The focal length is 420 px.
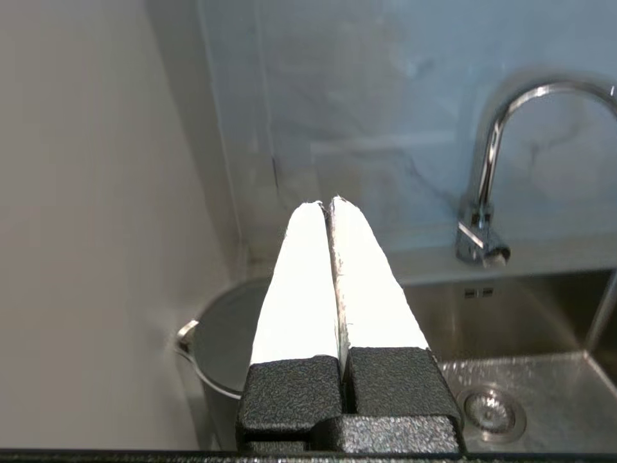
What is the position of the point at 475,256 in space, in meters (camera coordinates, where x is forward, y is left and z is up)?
(0.721, -0.282, -0.043)

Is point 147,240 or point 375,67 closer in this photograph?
point 147,240

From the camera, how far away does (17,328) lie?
6.38 inches

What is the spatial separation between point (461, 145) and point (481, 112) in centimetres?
5.8

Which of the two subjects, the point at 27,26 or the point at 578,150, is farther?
the point at 578,150

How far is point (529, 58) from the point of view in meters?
0.648

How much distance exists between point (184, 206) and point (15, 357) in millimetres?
267

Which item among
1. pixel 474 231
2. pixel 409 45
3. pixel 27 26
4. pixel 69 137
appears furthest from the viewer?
pixel 474 231

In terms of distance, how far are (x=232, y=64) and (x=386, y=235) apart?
0.396 m

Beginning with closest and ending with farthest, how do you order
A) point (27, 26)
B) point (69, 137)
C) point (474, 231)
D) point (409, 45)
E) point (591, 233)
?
1. point (27, 26)
2. point (69, 137)
3. point (409, 45)
4. point (474, 231)
5. point (591, 233)

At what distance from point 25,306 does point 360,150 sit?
589 millimetres

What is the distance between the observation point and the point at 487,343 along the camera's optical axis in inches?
31.99

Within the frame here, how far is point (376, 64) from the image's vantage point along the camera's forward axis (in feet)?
2.064

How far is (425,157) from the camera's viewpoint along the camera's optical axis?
2.339 ft

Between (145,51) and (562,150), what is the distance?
69.2 centimetres

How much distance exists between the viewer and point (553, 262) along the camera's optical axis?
0.754m

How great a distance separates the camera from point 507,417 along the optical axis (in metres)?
0.743

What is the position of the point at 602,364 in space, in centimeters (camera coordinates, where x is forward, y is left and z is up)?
(80.0, -55.0, -25.0)

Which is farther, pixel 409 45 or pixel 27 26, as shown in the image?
pixel 409 45

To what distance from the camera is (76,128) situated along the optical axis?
0.717ft

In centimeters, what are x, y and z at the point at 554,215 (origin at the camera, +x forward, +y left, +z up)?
(79.6, -45.6, 2.9)

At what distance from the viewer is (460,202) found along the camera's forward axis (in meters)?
0.762

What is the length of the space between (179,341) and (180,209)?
0.407 feet
